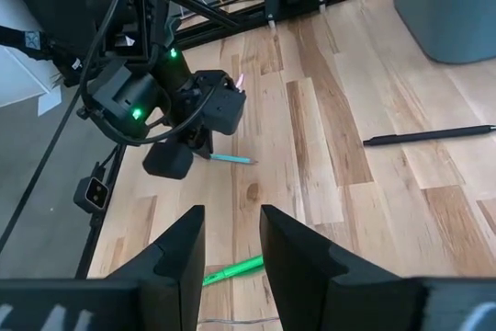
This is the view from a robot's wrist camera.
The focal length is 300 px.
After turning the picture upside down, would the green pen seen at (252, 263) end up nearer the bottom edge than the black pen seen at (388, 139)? No
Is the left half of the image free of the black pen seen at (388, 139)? Yes
